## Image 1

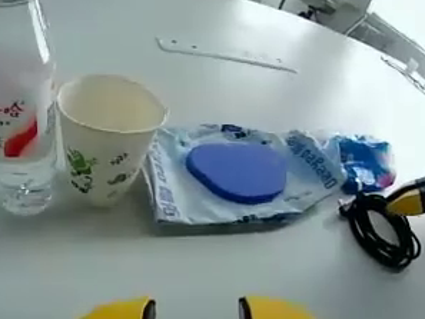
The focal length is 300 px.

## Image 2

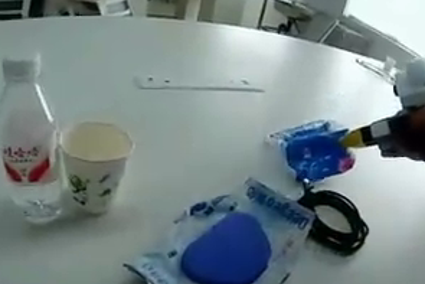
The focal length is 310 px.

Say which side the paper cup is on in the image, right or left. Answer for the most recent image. Left.
